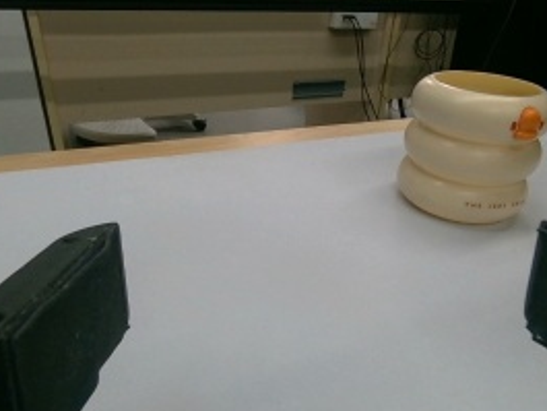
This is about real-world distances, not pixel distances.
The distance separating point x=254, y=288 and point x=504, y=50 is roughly 1.357 metres.
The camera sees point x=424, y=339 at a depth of 0.235 metres.
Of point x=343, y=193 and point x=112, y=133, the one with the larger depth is point x=112, y=133.
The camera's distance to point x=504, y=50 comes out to 1.318 metres.
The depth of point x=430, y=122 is 0.329 metres.
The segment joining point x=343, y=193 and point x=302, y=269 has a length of 0.119 metres.
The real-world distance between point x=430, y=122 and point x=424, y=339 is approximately 0.166 metres.
